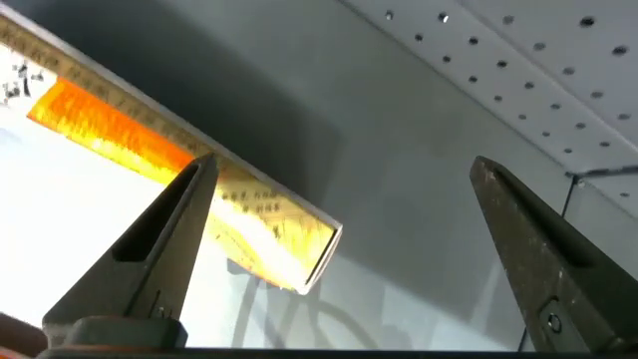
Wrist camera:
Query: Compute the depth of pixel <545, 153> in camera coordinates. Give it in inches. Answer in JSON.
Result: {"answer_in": 10.3}
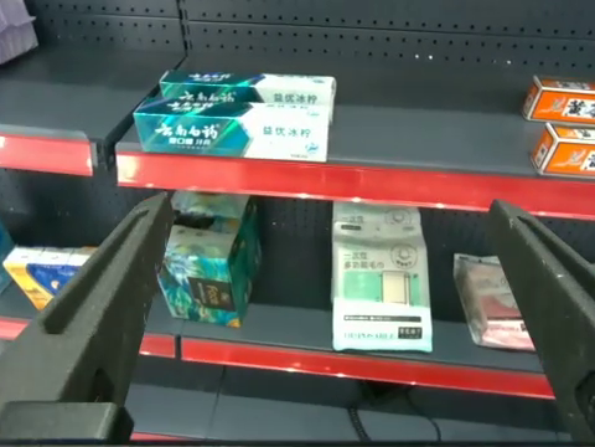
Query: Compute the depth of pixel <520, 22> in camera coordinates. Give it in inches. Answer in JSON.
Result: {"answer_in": 23.7}
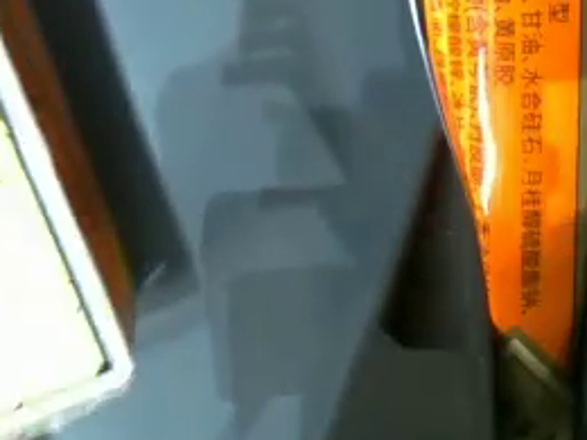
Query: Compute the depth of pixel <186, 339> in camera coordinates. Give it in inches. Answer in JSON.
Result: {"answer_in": 7.2}
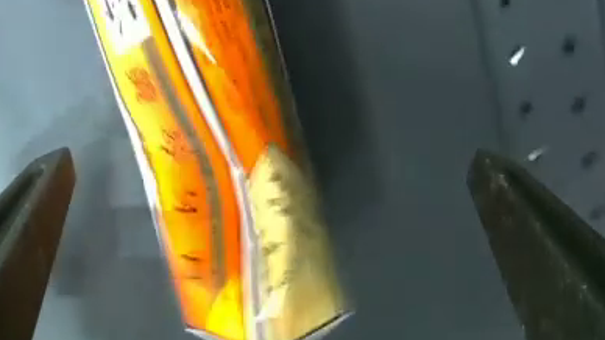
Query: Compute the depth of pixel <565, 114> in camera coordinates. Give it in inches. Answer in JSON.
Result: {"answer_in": 9.2}
